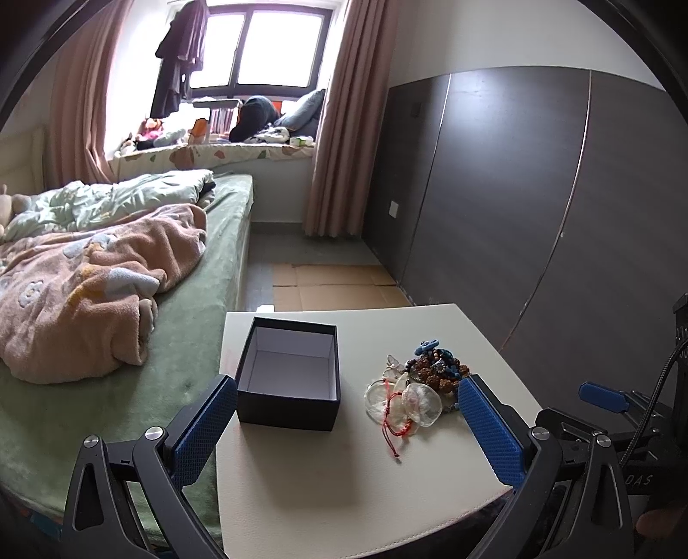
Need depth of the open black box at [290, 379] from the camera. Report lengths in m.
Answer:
about 0.314 m
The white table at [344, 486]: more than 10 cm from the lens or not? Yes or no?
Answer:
yes
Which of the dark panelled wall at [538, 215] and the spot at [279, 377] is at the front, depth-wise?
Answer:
the spot at [279, 377]
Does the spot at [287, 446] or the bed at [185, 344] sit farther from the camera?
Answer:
the bed at [185, 344]
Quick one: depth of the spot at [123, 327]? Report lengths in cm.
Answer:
about 24.6 cm
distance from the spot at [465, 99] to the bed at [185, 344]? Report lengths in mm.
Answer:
about 1262 mm
